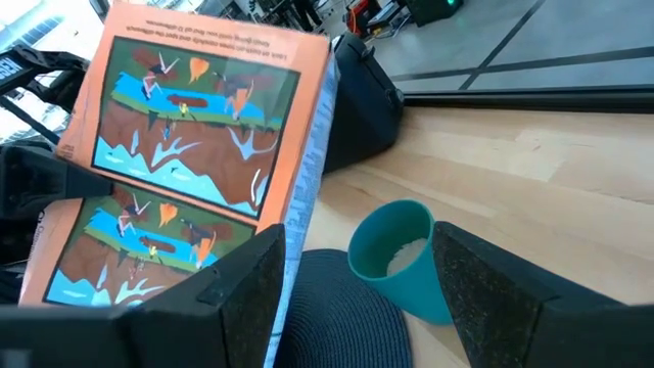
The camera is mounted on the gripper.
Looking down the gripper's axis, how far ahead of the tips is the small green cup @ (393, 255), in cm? The small green cup @ (393, 255) is 17.8 cm ahead.
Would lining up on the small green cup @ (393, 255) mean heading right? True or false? True
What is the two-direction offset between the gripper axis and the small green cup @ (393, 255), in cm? Aligning the claw with the small green cup @ (393, 255) in gripper coordinates takes 5.5 cm to the right and 12.1 cm down.
